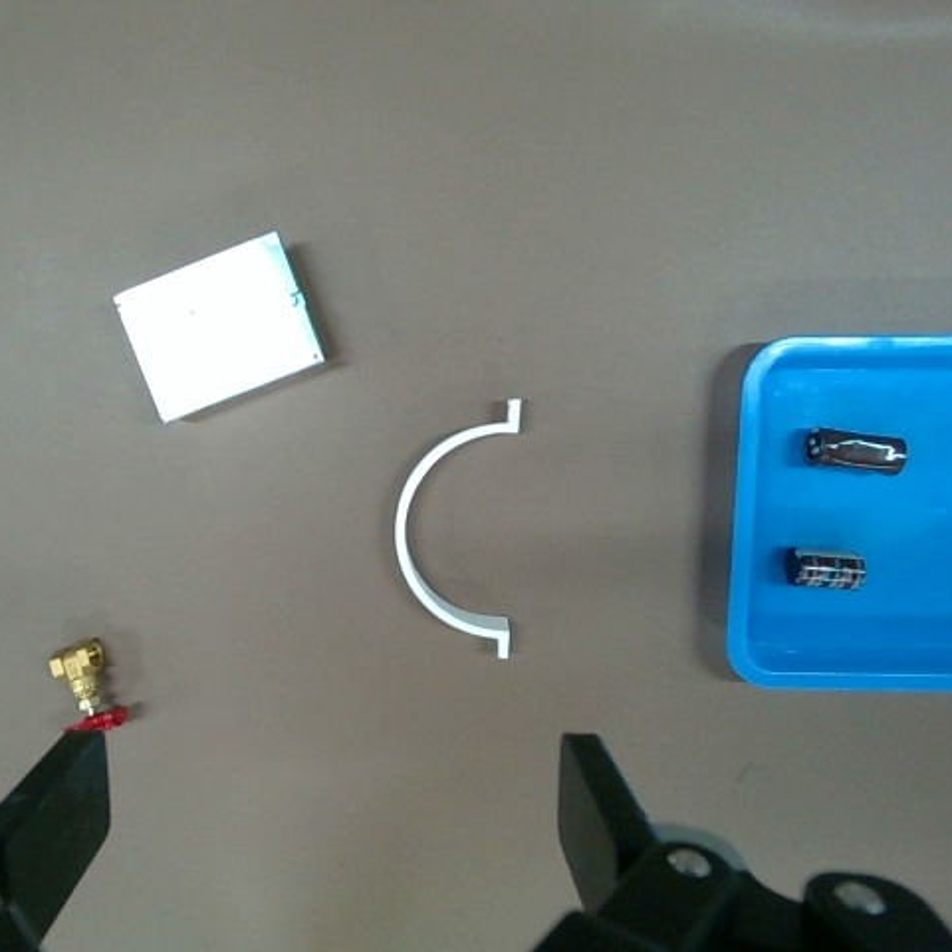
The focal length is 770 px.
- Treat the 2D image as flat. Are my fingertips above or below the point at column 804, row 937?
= above
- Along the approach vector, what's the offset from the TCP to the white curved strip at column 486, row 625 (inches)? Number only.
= 16.9
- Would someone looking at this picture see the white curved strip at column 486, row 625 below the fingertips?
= no
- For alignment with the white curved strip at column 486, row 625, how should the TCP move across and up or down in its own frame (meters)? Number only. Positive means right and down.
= (+0.092, +0.086)
